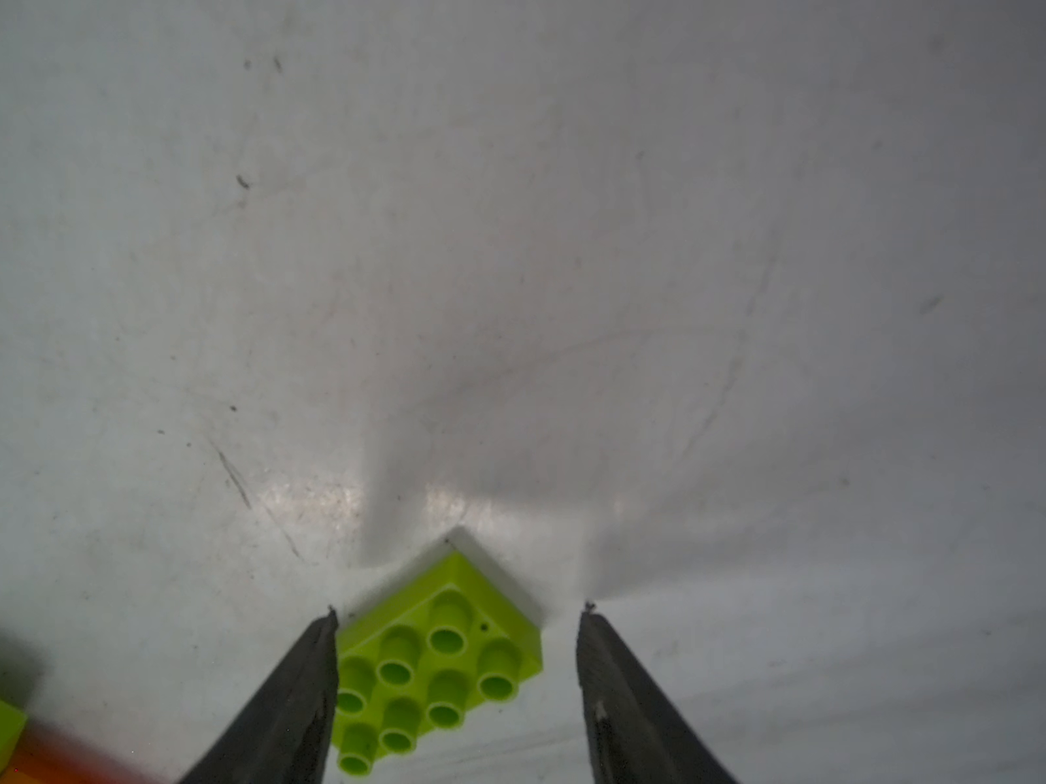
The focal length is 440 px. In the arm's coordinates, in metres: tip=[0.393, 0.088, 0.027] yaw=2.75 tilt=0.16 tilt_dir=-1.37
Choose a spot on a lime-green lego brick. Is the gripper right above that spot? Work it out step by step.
Lime-green lego brick: pixel (440, 651)
Spot straight below the gripper: (464, 636)
Offset right in the picture ≈ -0.005 m
Offset up in the picture ≈ -0.004 m
Picture right, in the arm's axes = (cos(yaw), sin(yaw)) = (cos(2.75), sin(2.75)) = (-0.924, 0.382)
Picture up, in the arm's axes = (-sin(yaw), cos(yaw)) = (-0.382, -0.924)
Move = offset right × picture right + offset up × picture up = -0.005 × (-0.924, 0.382) + (-0.004) × (-0.382, -0.924) = (0.006, 0.002) m
New position = tip + move = (0.393, 0.088) + (0.006, 0.002) = (0.399, 0.090) m
Length of the move = √(0.006² + 0.002²) = 0.006 m
Lined up (within 0.02 m)? 0.006 < 0.02, so yes
